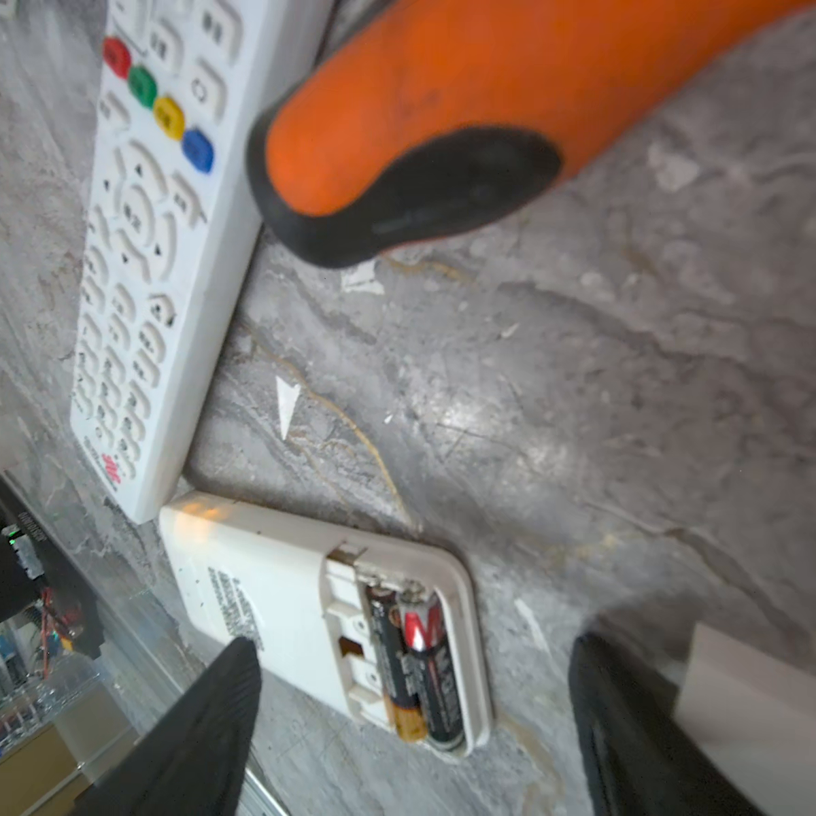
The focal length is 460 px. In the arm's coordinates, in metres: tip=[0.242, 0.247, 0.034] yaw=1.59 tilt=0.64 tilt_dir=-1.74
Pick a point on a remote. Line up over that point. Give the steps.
Remote: pixel (199, 60)
Spot straight below the gripper: (443, 621)
Error right in the image ≈ -0.051 m
Error up in the image ≈ 0.107 m
Image right, in the arm's axes = (cos(yaw), sin(yaw)) = (cos(1.59), sin(1.59)) = (-0.019, 1.000)
Image up, in the arm's axes = (-sin(yaw), cos(yaw)) = (-1.000, -0.019)
Move = error right × image right + error up × image up = -0.051 × (-0.019, 1.000) + 0.107 × (-1.000, -0.019) = (-0.106, -0.053) m
New position = tip + move = (0.242, 0.247) + (-0.106, -0.053) = (0.136, 0.194) m
Distance to move = √((-0.106)² + (-0.053)²) = 0.119 m
Already lined up (within 0.02 m)? 0.119 ≥ 0.02, so no
